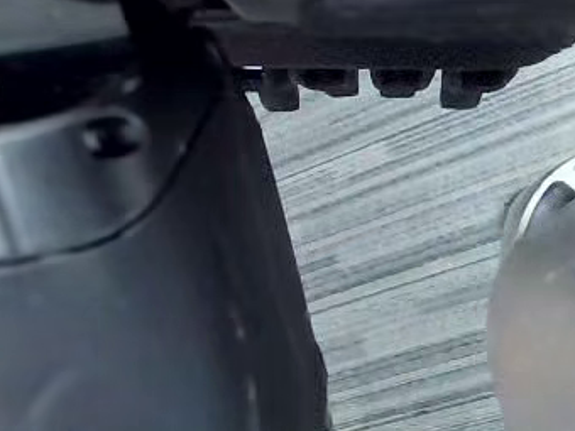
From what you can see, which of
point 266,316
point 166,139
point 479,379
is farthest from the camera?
point 479,379

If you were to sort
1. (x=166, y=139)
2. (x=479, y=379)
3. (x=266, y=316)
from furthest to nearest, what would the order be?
(x=479, y=379) → (x=266, y=316) → (x=166, y=139)

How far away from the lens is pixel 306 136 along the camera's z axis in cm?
64.1

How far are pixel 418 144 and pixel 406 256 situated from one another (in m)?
0.130

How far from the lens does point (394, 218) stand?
58.6 centimetres

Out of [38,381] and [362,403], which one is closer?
[38,381]

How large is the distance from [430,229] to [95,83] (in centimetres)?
55.2

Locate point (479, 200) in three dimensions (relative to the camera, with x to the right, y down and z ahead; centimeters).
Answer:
(21.3, -1.6, 55.0)

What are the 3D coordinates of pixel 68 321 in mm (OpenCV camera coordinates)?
(-21, 10, 52)

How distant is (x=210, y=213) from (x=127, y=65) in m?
0.018

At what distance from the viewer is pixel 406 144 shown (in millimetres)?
588

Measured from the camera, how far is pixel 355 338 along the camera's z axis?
59.3 centimetres

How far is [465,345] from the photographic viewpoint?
0.544m

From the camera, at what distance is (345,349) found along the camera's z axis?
59.7cm

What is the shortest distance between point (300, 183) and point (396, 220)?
0.430 ft

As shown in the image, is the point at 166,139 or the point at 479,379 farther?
the point at 479,379

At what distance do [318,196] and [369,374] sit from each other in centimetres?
21.5

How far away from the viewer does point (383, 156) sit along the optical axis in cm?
59.9

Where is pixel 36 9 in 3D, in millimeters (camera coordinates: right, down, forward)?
(-24, -20, 50)

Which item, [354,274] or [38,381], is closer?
[38,381]

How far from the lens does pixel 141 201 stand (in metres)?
0.048

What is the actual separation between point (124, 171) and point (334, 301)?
0.575 m

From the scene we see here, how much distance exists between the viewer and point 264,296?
0.070 m
